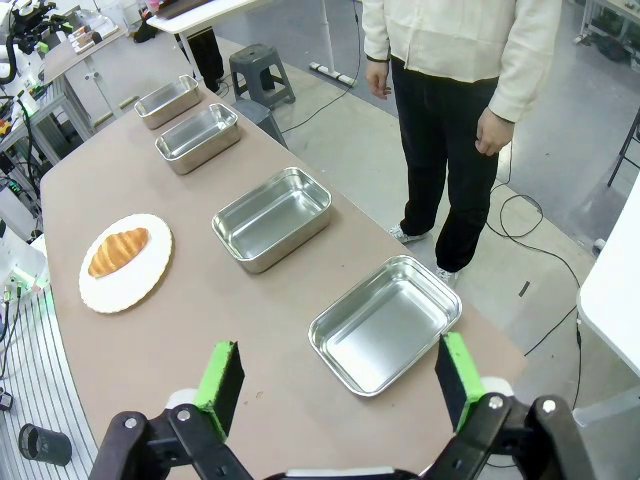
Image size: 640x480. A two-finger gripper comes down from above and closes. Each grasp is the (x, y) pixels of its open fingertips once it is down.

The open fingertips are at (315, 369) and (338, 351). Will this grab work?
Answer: Yes

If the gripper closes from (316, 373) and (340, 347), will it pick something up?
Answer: Yes

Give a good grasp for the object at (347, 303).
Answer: [[414, 340], [438, 362]]

